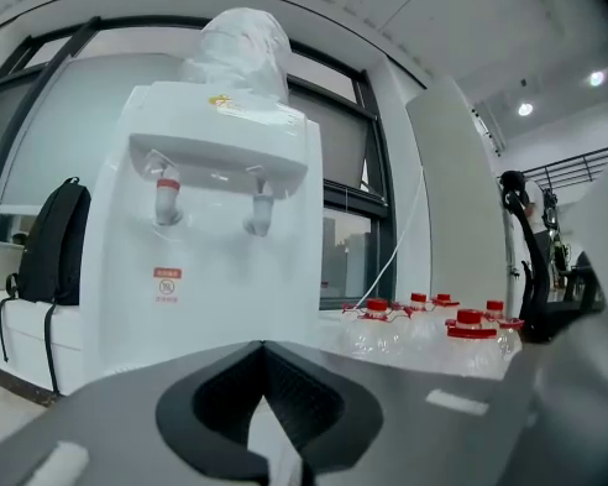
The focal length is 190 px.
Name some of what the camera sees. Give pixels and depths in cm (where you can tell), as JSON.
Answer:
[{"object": "black backpack", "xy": [54, 246]}, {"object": "dispenser", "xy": [219, 246], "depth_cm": 22.1}]

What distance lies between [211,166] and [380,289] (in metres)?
1.363

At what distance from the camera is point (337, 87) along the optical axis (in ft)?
4.896

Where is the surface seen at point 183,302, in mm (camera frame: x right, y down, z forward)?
(-144, 73, 189)

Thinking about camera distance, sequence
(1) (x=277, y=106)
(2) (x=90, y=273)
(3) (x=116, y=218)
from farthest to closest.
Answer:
(1) (x=277, y=106)
(3) (x=116, y=218)
(2) (x=90, y=273)

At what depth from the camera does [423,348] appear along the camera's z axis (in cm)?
60.6

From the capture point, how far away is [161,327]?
6.69 inches

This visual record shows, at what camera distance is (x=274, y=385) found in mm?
80

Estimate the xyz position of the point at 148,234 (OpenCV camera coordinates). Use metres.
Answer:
(-0.185, -0.012, 0.177)

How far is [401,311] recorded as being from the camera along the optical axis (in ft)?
1.837

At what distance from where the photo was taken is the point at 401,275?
122.8 centimetres

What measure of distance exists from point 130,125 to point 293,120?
22.9cm

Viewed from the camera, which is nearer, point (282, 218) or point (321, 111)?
point (282, 218)

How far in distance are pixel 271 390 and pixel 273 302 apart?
0.546ft

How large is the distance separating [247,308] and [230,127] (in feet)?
0.790

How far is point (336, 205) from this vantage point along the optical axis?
1.165 m

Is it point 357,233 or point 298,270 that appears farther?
point 357,233

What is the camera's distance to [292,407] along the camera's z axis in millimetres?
68
